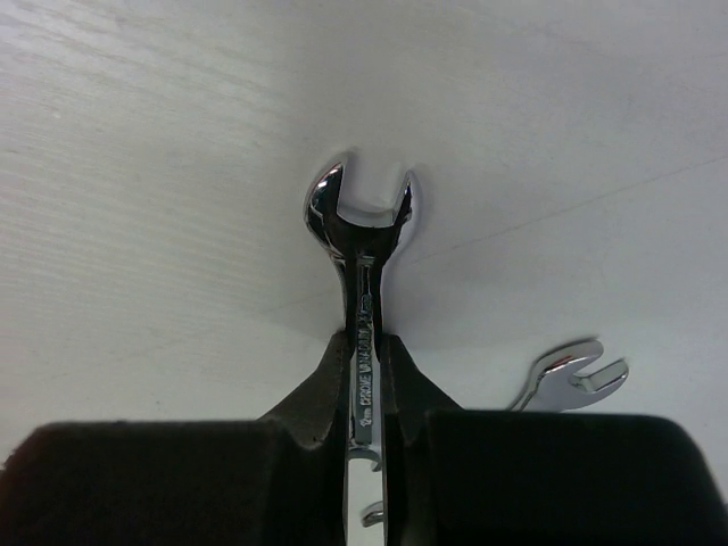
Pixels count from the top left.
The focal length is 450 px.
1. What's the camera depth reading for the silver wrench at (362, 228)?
11.6 centimetres
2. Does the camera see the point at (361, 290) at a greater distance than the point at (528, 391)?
no
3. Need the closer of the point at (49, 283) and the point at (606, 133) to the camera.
the point at (606, 133)
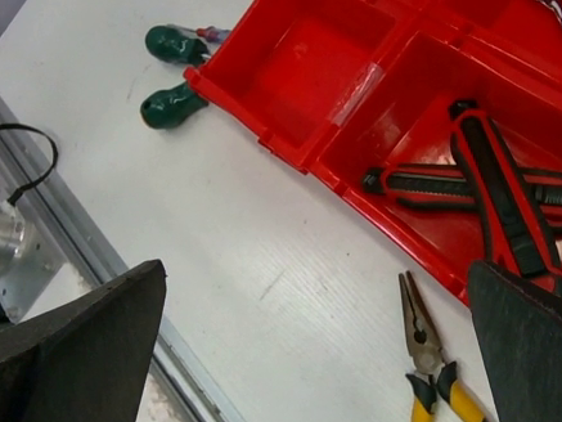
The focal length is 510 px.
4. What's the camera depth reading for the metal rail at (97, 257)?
49.6 centimetres
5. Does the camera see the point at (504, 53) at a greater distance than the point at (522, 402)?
yes
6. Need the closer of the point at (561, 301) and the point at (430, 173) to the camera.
the point at (561, 301)
